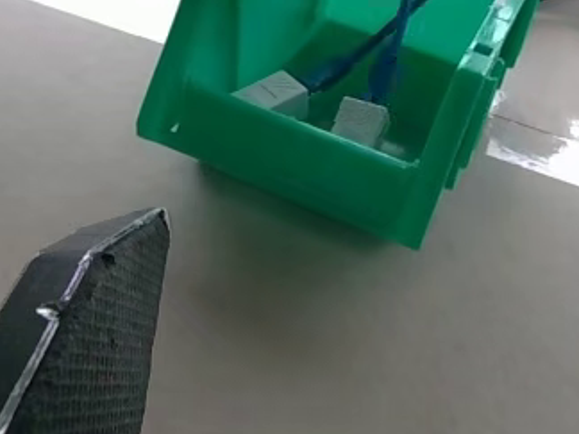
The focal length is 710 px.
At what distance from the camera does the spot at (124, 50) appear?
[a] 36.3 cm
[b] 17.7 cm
a
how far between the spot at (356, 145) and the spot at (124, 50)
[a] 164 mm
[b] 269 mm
a
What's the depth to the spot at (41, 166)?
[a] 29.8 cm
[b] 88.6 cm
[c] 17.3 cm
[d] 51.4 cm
a
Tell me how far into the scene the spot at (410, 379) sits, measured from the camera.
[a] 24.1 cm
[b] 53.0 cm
a
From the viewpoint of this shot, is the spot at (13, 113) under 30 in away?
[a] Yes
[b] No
a
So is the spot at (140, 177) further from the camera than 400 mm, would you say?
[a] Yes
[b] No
b
